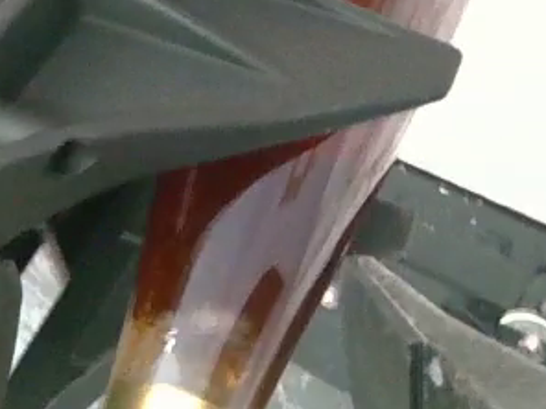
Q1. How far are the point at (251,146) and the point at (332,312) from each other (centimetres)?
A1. 26.3 cm.

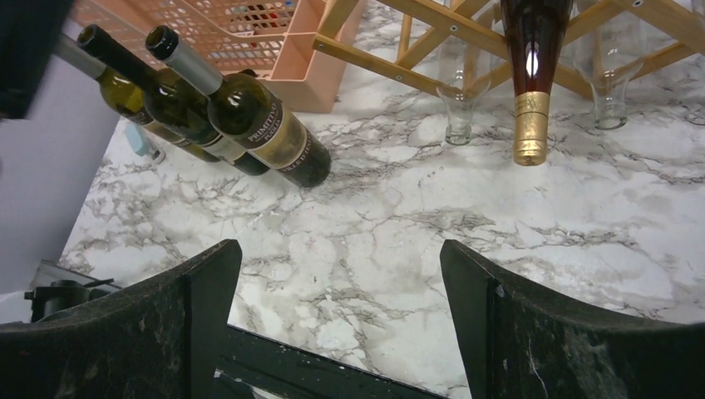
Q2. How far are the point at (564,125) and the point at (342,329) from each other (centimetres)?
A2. 38.0 cm.

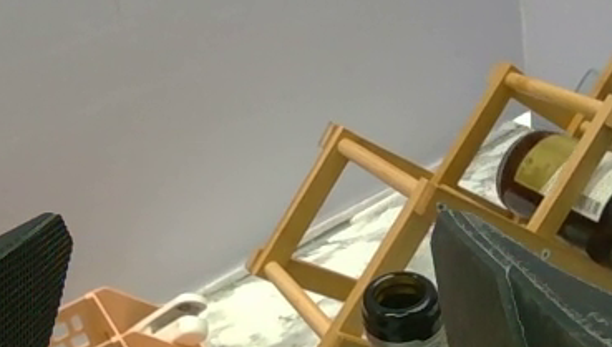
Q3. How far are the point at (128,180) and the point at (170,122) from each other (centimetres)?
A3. 7.1 cm.

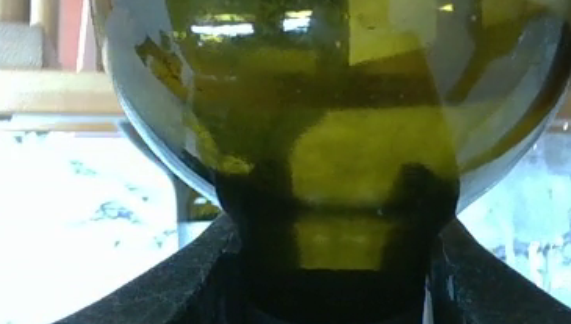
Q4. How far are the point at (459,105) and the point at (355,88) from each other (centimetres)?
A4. 1.5 cm.

